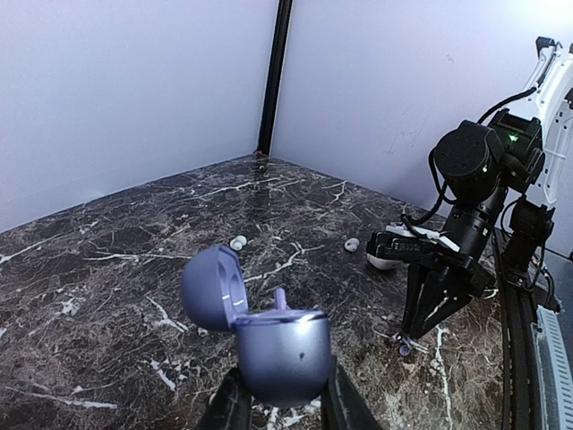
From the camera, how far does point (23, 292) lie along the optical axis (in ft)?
0.905

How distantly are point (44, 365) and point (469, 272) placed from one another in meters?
0.421

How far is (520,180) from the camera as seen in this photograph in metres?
0.265

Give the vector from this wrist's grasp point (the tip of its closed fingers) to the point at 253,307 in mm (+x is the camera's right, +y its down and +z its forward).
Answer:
(-32, 51, 250)

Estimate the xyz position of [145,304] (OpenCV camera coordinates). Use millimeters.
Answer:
(-151, 99, 315)

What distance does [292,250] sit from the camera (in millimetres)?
463

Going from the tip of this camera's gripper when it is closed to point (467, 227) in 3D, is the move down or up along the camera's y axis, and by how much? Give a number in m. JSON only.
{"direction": "up", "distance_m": 0.043}

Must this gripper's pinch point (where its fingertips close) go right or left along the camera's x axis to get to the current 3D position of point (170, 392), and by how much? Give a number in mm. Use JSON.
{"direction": "left", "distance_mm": 34}

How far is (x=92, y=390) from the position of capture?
0.670 feet

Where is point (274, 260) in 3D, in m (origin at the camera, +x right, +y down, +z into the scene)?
(-0.007, 0.062, 0.435)

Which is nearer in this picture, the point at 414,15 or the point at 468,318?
the point at 468,318

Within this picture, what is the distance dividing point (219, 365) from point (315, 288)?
172 mm

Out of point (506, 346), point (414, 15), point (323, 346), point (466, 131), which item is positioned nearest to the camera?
point (323, 346)

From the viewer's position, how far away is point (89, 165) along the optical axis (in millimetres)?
515

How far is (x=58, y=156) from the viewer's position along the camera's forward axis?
0.451 m

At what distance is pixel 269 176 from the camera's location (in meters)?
0.751

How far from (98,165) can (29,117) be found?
7.12 inches

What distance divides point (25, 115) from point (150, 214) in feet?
0.949

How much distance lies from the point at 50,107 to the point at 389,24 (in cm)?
80.8

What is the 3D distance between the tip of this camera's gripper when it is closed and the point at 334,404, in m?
0.030

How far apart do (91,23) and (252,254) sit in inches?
19.58

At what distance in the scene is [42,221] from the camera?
1.357 feet

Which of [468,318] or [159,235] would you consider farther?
[159,235]

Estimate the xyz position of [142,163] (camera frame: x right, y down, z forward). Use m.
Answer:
(-0.303, -0.117, 0.631)

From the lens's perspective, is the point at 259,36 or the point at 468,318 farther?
the point at 259,36

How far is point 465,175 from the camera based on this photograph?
0.805ft

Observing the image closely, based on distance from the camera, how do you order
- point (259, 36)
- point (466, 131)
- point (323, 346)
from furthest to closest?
point (259, 36)
point (466, 131)
point (323, 346)
